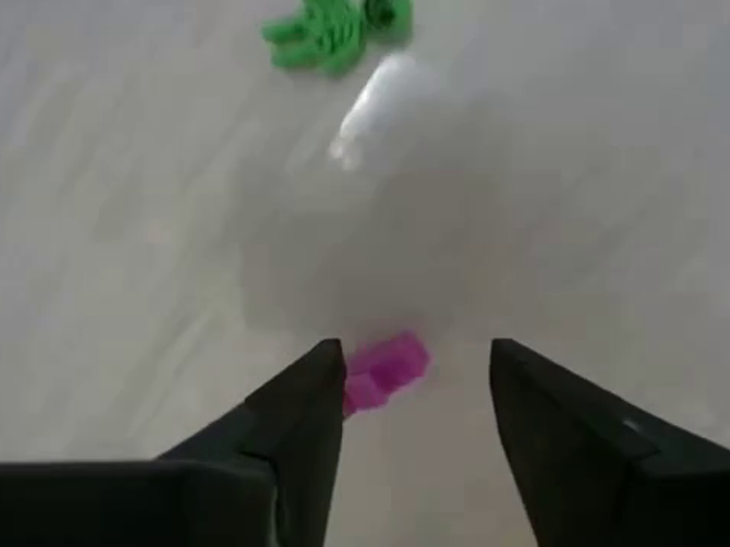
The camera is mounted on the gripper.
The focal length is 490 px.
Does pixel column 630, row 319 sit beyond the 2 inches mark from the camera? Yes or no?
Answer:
yes
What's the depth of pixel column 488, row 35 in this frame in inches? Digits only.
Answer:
4.6
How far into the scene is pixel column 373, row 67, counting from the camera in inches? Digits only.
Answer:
4.8
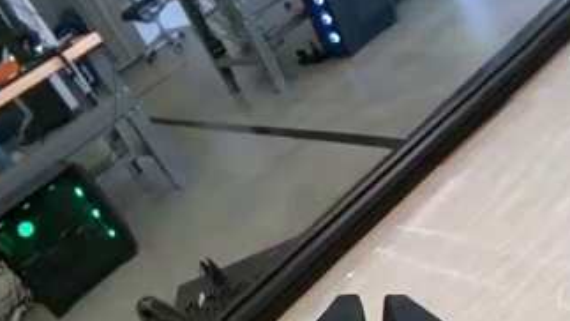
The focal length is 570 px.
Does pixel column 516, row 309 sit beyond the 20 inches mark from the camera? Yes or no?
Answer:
no
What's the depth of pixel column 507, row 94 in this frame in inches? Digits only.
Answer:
18.9
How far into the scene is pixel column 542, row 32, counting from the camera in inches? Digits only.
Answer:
20.4
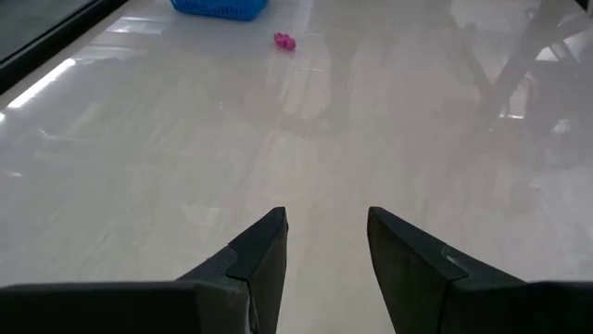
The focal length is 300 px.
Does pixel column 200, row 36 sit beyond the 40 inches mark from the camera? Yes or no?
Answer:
no
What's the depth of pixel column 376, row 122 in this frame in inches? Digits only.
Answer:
12.6
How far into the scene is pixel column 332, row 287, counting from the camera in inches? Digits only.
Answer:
8.1
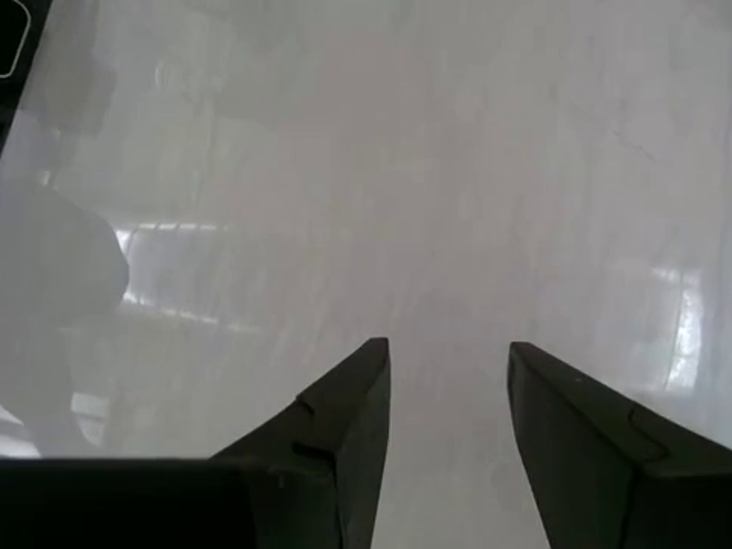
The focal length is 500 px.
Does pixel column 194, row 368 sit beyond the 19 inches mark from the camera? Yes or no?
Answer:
no
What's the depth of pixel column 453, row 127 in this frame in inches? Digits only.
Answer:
8.5
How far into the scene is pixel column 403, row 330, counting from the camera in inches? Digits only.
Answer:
7.9
